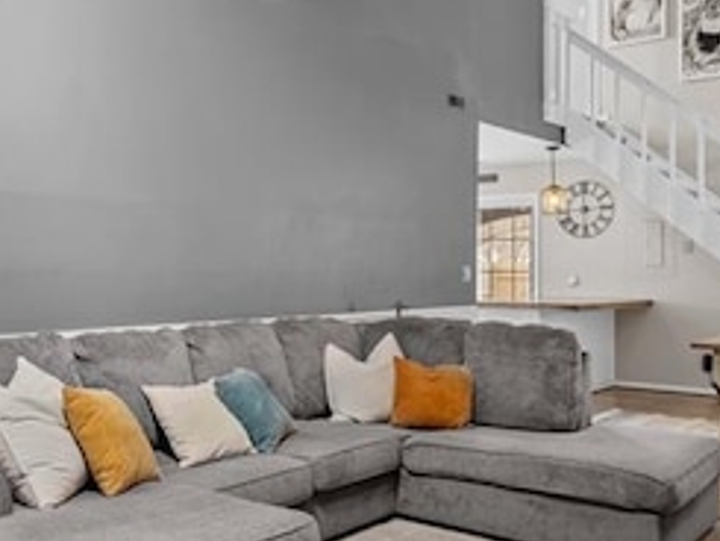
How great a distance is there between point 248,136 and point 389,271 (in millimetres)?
1618

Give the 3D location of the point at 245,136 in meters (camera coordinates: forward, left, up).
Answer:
(4.95, 0.67, 0.76)

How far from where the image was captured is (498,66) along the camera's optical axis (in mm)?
7321

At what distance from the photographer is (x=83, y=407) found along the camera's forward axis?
121 inches

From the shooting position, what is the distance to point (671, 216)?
820 cm

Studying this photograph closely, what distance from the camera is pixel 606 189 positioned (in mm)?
9795

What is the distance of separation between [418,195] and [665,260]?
162 inches

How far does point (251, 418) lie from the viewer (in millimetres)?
3816

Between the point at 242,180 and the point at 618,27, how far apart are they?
6.55 meters

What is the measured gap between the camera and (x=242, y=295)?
16.1 feet

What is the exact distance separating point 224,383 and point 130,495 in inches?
39.8

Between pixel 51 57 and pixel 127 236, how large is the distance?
3.02ft

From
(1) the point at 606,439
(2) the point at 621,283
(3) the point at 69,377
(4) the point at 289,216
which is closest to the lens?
(3) the point at 69,377

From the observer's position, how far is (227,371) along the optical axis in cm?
417

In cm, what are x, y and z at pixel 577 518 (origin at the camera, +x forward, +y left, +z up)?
(378, -87, -102)

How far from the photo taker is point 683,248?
30.8ft

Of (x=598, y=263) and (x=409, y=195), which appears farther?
(x=598, y=263)

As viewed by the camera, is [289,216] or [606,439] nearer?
[606,439]

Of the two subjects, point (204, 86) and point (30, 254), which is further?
point (204, 86)

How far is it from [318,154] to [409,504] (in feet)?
7.51

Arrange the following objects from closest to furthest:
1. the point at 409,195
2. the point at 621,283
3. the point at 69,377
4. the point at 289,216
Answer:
the point at 69,377 < the point at 289,216 < the point at 409,195 < the point at 621,283

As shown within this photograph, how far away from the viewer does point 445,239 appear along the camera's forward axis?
6709mm

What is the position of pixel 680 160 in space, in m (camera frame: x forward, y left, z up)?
(9.52, -3.20, 1.12)
